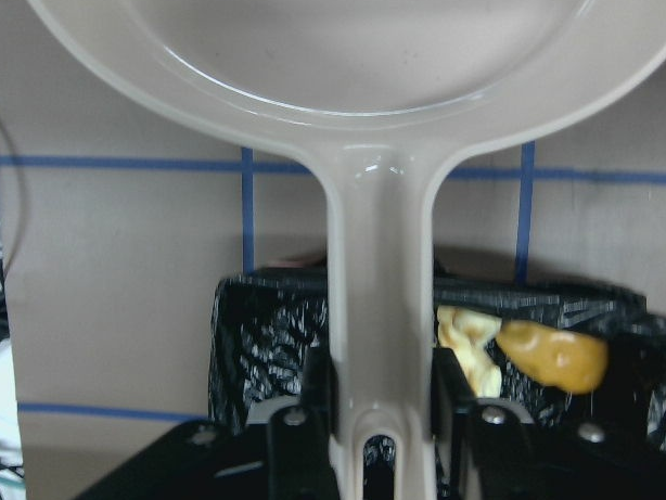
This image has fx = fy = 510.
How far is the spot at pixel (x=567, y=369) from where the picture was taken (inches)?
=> Depth: 13.4 inches.
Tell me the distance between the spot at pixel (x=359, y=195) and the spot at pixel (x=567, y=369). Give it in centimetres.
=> Estimated: 26.2 centimetres.
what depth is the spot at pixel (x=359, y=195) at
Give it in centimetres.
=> 14.9 centimetres.
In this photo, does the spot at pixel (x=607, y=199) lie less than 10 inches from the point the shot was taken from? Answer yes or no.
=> No.
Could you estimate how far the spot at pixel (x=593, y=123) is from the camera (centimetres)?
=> The camera is 40.8 centimetres from the spot at pixel (x=593, y=123).
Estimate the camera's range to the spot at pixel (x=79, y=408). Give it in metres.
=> About 0.501 metres.
